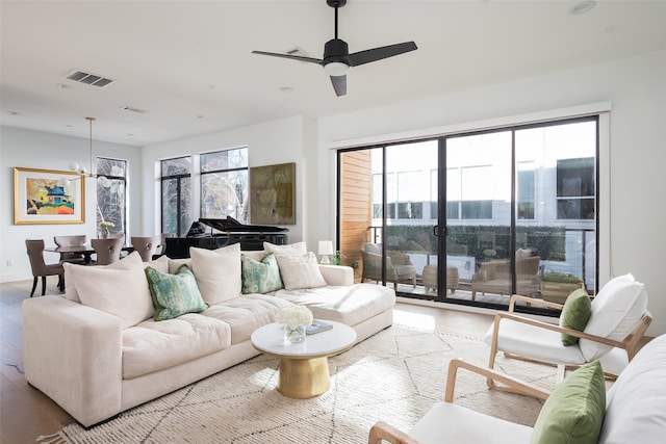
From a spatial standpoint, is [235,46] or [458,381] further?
[235,46]

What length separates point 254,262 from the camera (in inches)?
155

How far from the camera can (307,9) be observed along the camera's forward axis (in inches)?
118

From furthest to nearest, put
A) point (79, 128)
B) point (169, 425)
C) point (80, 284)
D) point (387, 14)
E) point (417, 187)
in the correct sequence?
1. point (79, 128)
2. point (417, 187)
3. point (387, 14)
4. point (80, 284)
5. point (169, 425)

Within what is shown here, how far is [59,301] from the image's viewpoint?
2.64 m

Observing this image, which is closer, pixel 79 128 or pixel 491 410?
pixel 491 410

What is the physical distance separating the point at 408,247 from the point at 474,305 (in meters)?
1.23

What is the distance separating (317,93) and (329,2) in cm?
222

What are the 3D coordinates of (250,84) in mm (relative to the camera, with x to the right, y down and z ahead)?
(-1074, -1783, 4781)

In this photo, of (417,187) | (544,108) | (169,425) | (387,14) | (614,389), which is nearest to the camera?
(614,389)

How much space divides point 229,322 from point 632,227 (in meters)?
4.24

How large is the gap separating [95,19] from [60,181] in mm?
5810

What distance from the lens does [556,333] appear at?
2.78 m

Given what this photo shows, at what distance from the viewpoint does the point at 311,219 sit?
634 cm

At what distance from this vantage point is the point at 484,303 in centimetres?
495

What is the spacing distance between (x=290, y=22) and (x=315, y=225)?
3617mm

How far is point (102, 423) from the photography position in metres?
2.19

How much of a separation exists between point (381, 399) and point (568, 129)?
3.88m

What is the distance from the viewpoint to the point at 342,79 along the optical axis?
10.7 ft

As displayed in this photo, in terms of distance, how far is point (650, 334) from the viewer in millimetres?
3885

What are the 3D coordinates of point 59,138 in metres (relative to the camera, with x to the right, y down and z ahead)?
(-5.71, -1.74, 7.71)

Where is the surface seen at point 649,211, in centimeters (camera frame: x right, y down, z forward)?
(333, -11, 387)

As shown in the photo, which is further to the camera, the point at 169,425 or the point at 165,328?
the point at 165,328
